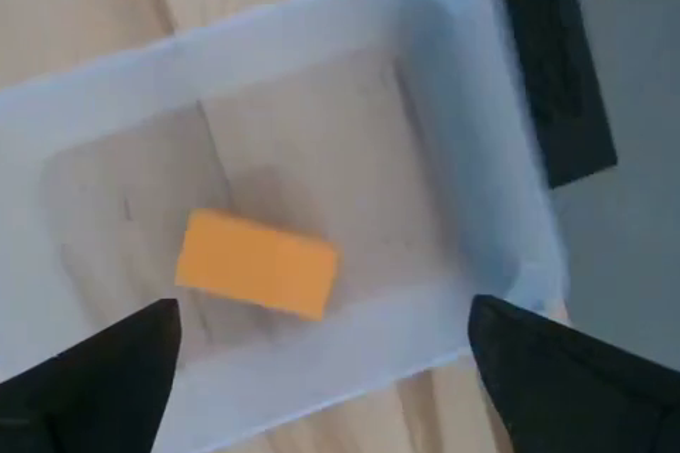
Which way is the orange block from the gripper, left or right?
Left.
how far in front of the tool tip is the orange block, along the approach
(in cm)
7.0 cm.
